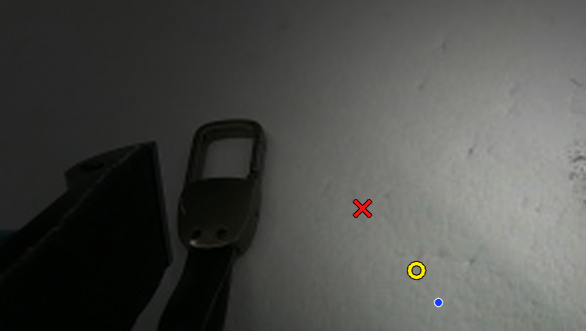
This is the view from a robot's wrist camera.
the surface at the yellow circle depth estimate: 13.7cm
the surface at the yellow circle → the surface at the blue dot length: 1.0cm
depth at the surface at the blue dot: 13.2cm
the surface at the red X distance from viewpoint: 14.8cm
